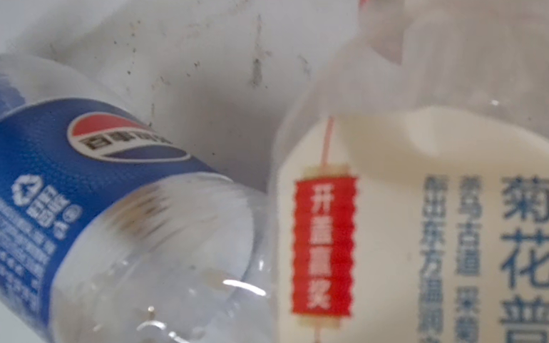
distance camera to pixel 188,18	202 millimeters
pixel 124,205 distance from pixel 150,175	11 millimeters
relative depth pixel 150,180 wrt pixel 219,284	21 millimeters
